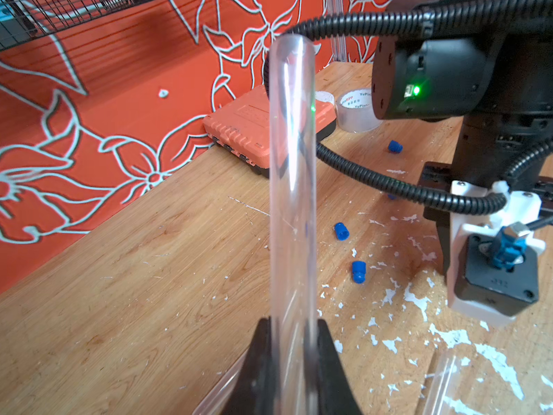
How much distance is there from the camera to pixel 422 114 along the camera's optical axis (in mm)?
136

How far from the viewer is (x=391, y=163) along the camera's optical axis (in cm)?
36.7

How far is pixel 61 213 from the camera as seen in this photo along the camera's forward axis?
1.581 ft

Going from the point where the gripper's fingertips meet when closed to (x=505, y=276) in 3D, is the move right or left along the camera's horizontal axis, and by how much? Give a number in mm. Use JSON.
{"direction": "right", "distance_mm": 117}

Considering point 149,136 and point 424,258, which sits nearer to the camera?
point 424,258

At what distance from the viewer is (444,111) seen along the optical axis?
0.432 ft

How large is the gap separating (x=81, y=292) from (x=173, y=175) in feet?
0.840

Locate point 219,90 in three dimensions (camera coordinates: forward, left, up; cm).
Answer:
(58.5, 13.7, 27.3)

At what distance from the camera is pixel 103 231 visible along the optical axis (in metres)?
0.478

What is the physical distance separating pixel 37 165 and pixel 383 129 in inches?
24.29

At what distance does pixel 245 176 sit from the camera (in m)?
0.461

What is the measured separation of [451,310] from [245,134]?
397 millimetres

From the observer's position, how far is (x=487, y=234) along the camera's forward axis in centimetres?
12.8

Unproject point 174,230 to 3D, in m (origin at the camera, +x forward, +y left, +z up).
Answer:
(0.420, 0.172, -0.036)

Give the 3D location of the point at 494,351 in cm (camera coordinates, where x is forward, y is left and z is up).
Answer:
(18.6, -18.8, -11.6)

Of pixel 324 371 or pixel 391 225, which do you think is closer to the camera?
pixel 324 371

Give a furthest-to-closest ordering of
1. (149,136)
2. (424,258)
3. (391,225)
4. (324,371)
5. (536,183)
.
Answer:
1. (149,136)
2. (391,225)
3. (424,258)
4. (536,183)
5. (324,371)

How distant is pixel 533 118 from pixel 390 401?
21.8 centimetres

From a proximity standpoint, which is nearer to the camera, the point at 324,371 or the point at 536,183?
the point at 324,371

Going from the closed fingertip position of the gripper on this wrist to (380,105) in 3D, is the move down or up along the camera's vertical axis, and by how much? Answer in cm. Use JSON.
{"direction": "up", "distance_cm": 11.1}

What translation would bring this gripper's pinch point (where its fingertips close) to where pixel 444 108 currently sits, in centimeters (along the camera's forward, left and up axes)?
(3.3, -9.2, 10.4)

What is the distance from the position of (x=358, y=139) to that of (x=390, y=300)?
0.957 feet

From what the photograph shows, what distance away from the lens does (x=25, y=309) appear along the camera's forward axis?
0.401m

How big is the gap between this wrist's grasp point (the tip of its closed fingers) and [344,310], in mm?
173

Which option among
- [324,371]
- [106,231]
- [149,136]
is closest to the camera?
[324,371]

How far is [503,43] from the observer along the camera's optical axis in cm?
11.1

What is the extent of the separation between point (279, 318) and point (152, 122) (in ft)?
1.832
